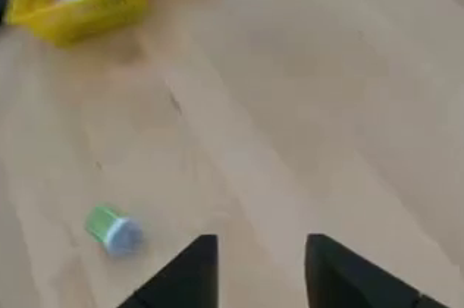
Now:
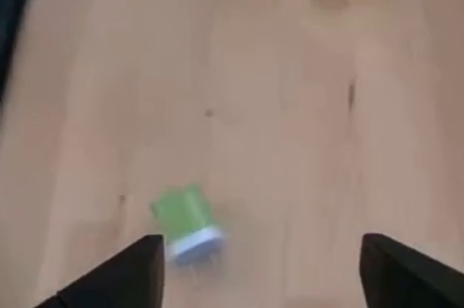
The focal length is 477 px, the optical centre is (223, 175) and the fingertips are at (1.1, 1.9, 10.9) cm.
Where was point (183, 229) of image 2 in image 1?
[106, 226]
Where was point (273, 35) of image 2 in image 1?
[115, 100]
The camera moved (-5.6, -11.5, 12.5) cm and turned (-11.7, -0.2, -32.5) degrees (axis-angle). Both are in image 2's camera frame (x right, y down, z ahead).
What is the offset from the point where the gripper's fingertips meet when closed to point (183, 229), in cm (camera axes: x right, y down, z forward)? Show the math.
Match in image 1: (106, 226)
Lens distortion: small
With the camera's turn undone = (106, 226) rotated by (11.7, 0.2, 32.5) degrees = (124, 62)
Disparity in y = 62 − 229 = -167 px
Pixels from centre = 62 − 175 = -113 px
Depth = (focal length × move down − pixels from centre × move ahead) ÷ disparity = (477 × (-11.5) − (-113) × 12.5) ÷ (-167) = (-5485.5 − (-1412.5)) ÷ (-167) = -4073 ÷ (-167) = 24.4 cm
Right of the camera = (x − centre x) × depth ÷ focal length = (183 − 223) × 24.4 ÷ 477 = -2.0 cm
Down from the camera = (y − centre y) × depth ÷ focal length = (229 − 175) × 24.4 ÷ 477 = 2.8 cm
Offset = (right, down, depth) − fingertips = (-2.0, 2.8, 24.4) − (1.1, 1.9, 10.9) = (-3.1, 0.9, 13.5) cm
Would the fingertips close on that exact spot? no
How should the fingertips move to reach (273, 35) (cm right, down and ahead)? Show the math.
Match in image 1: (115, 100)
Lens distortion: small
With the camera's turn undone = (115, 100) rotated by (11.7, 0.2, 32.5) degrees = (199, -50)
Disparity in y = -50 − 35 = -85 px
Pixels from centre = -50 − 175 = -225 px
Depth = (focal length × move down − pixels from centre × move ahead) ÷ disparity = (477 × (-11.5) − (-225) × 12.5) ÷ (-85) = (-5485.5 − (-2812.5)) ÷ (-85) = -2673 ÷ (-85) = 31.4 cm
Right of the camera = (x − centre x) × depth ÷ focal length = (273 − 223) × 31.4 ÷ 477 = 3.3 cm
Down from the camera = (y − centre y) × depth ÷ focal length = (35 − 175) × 31.4 ÷ 477 = -9.2 cm
Offset = (right, down, depth) − fingertips = (3.3, -9.2, 31.4) − (1.1, 1.9, 10.9) = (2.2, -11.1, 20.5) cm
Would the fingertips close on that exact spot? no
